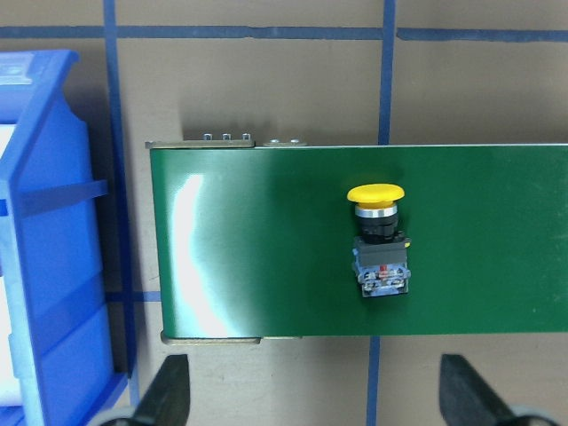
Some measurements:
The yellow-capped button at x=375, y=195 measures 1.8 centimeters across.
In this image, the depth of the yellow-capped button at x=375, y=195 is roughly 30.0 centimeters.
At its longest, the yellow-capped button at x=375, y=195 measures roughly 4.1 centimeters.
